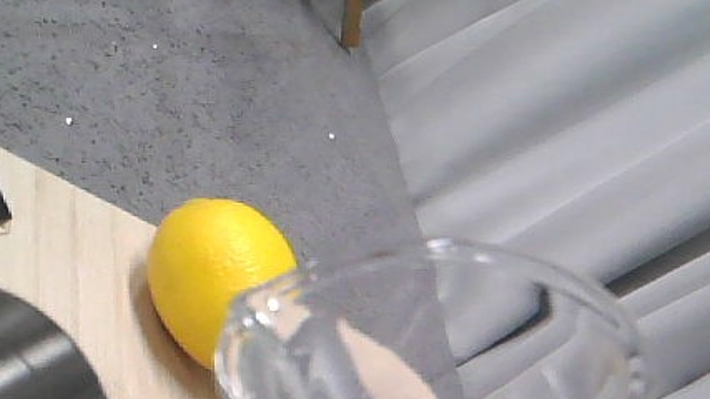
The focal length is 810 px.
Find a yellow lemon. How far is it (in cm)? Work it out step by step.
Location: (215, 248)
Edge pixels: (163, 322), (257, 210)
Size in pixels = √((257 - 163)² + (322 - 210)²) = 146 px
True size ≈ 6.5 cm
Depth = focal length · true size / size in pixels = 810 · 6.5 / 146 = 36.1 cm
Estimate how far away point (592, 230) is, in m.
0.710
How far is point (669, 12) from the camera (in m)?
0.758
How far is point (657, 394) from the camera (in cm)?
64.8
